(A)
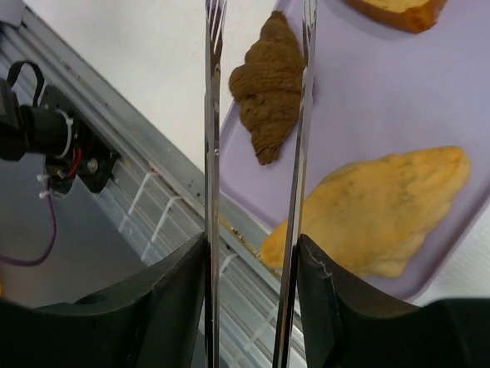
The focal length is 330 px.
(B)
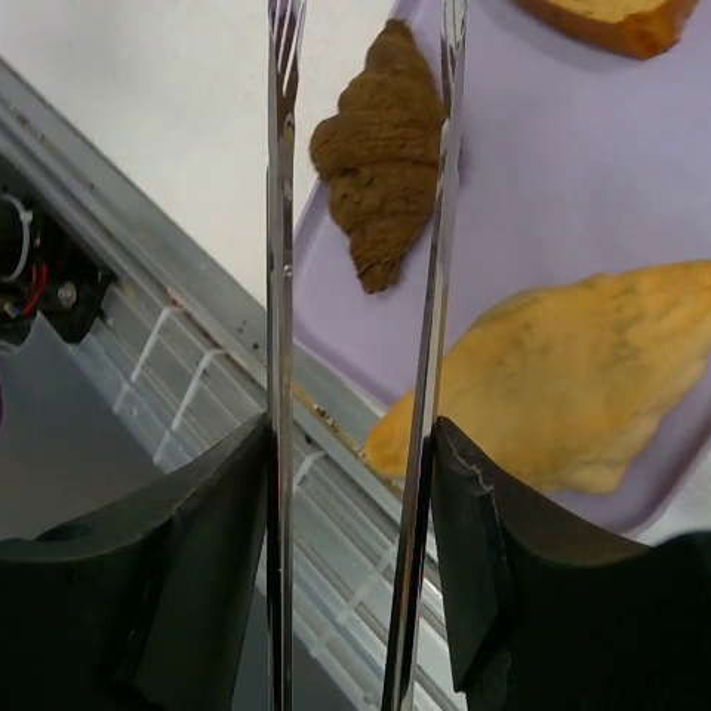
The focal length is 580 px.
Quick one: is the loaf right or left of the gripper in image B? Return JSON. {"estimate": "right"}
